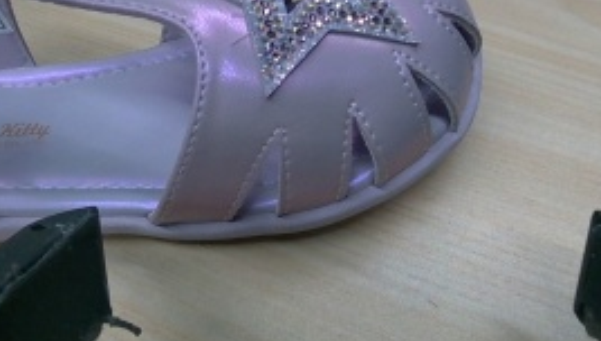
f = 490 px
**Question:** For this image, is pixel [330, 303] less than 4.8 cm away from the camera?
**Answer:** No

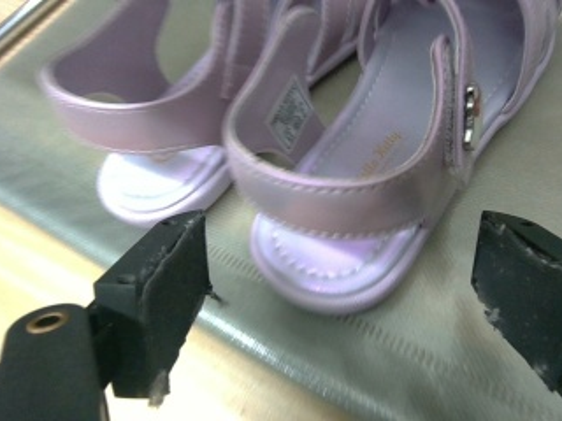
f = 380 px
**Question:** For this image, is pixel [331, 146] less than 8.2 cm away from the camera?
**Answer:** No

